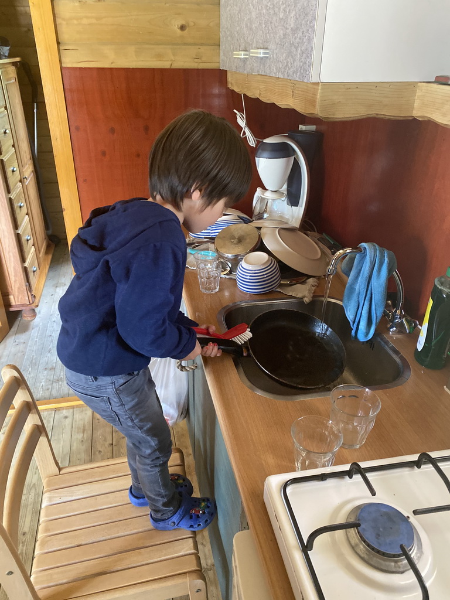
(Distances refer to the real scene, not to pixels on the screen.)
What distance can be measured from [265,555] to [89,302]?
0.59 meters

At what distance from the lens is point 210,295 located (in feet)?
4.31

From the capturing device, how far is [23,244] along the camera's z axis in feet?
8.99

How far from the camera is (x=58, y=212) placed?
12.8 feet

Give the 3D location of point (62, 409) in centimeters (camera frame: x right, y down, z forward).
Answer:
(-77, 52, 208)

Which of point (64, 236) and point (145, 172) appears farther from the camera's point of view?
point (64, 236)

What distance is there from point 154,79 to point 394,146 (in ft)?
3.31

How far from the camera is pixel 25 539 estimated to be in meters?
1.52

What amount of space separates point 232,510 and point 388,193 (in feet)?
2.99

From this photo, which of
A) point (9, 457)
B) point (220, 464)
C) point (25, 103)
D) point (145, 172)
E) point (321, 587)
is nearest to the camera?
point (321, 587)

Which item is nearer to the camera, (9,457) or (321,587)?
(321,587)

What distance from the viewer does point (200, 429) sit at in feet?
4.71

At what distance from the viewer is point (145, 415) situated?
3.58 feet

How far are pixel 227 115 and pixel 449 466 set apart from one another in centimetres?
157

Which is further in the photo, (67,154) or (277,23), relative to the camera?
(67,154)

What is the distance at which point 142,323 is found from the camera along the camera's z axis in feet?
2.86

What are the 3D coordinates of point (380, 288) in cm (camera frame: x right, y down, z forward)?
(37, -3, 103)

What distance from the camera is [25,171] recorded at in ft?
9.97

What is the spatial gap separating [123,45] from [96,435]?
5.20 ft

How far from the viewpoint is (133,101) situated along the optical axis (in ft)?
5.63

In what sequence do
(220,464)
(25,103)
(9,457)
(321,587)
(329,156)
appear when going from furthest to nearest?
(25,103) > (329,156) > (220,464) > (9,457) > (321,587)

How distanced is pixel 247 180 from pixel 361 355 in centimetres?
55

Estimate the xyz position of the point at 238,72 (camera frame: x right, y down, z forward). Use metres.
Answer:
(0.04, -0.76, 1.46)
